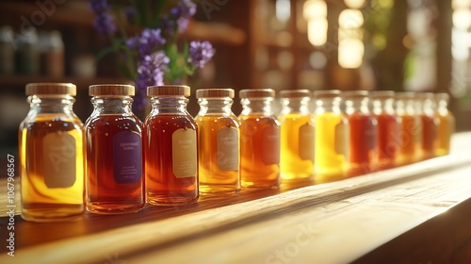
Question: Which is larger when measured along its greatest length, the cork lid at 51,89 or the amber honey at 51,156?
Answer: the amber honey

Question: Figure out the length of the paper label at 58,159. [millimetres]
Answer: 44 mm

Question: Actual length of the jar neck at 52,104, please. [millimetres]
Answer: 36 mm

